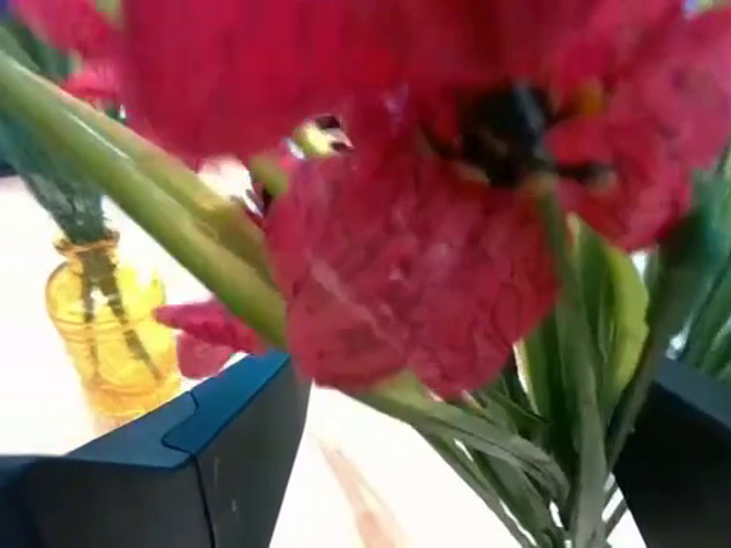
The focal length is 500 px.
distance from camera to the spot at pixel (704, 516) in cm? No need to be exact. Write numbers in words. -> Six centimetres
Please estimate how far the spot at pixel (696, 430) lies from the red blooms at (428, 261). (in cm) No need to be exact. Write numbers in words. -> Four centimetres
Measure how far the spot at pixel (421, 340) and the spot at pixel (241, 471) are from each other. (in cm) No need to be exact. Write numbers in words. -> Three centimetres
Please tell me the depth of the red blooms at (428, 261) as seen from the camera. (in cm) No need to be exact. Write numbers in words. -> Six centimetres
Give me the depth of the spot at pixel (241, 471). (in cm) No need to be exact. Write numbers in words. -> Seven centimetres
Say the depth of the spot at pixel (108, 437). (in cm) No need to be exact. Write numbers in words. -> Seven centimetres
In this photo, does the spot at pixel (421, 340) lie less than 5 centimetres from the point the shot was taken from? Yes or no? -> No
